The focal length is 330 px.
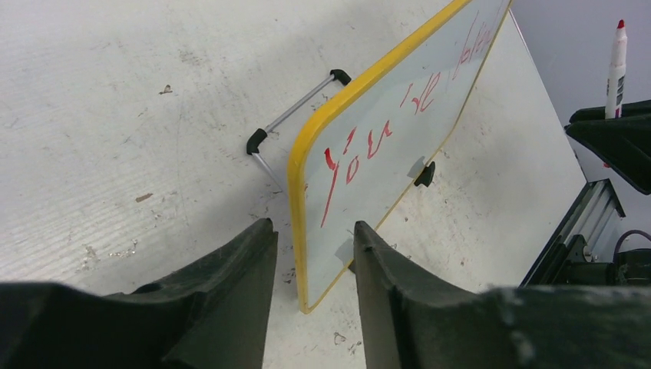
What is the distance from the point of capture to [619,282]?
0.471m

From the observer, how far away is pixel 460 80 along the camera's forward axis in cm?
29.4

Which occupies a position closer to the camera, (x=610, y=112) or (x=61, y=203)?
(x=61, y=203)

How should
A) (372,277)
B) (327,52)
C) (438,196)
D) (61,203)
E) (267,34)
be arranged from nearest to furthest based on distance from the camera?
(372,277)
(61,203)
(267,34)
(327,52)
(438,196)

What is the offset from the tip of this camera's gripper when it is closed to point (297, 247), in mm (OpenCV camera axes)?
(-9, 14, 26)

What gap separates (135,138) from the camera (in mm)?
258

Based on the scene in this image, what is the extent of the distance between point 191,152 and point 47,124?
0.097 metres

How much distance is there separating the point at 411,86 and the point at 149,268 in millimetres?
223

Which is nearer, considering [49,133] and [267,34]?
[49,133]

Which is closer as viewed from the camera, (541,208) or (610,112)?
(610,112)

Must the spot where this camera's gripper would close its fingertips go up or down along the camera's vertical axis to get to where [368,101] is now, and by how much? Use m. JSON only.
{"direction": "up", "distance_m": 0.055}

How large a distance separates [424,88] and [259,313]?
0.169m

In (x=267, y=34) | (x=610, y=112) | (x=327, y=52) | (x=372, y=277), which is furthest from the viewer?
(x=327, y=52)

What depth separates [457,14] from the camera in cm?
19.0

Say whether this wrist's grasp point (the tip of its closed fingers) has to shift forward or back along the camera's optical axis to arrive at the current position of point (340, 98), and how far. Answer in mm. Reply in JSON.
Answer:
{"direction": "back", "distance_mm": 20}

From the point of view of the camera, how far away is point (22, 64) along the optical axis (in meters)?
0.229

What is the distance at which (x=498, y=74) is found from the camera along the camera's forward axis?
565 mm

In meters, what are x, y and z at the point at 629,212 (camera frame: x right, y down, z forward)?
(0.663, 0.051, 0.710)

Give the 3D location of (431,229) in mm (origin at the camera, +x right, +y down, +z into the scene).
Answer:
(132, 50, 409)

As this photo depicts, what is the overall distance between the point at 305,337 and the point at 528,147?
50.4cm

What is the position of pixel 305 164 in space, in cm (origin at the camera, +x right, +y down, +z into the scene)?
(-0.7, -0.9, 12.8)

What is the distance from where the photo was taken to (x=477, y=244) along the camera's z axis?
45.2 cm

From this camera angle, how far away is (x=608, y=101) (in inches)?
10.54

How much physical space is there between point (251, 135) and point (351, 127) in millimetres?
182

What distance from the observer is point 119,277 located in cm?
23.6

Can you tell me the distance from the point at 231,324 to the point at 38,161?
23.0cm

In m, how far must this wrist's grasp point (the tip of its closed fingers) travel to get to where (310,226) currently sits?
0.020
